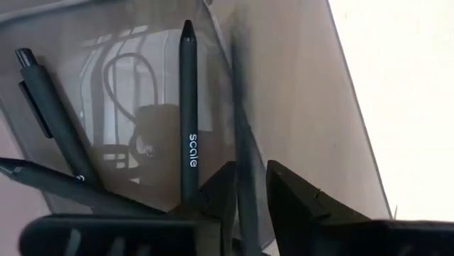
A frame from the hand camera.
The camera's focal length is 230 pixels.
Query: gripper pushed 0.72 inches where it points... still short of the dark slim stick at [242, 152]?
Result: Yes.
